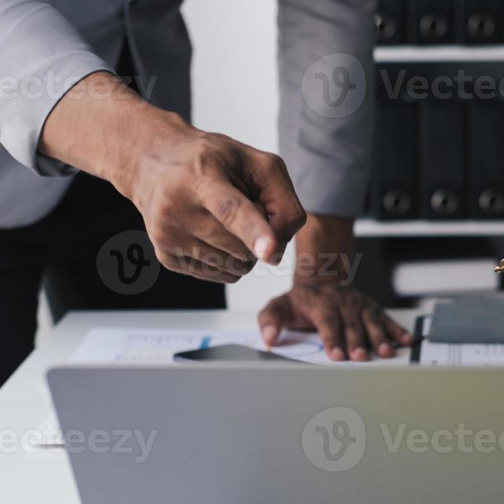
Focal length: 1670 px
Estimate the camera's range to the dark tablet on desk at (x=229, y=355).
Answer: 130.2 centimetres
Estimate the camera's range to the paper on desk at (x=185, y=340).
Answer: 136.5 centimetres
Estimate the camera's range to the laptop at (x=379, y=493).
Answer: 94.1 centimetres
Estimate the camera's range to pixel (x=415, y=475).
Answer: 93.4 centimetres
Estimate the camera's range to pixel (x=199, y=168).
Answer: 102.4 centimetres
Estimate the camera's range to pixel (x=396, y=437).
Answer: 92.4 centimetres
